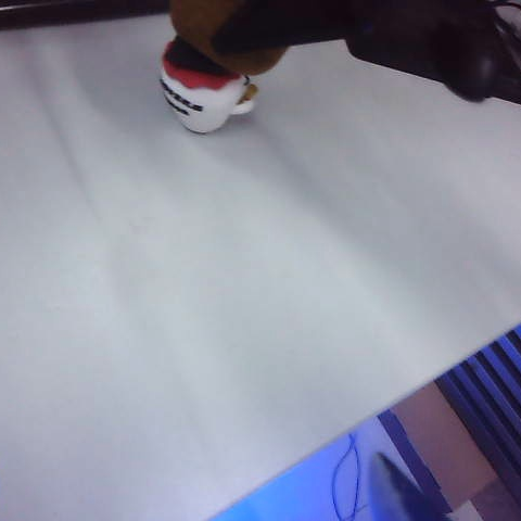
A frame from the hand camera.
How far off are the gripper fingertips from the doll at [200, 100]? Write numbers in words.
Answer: Two hundred forty-six millimetres
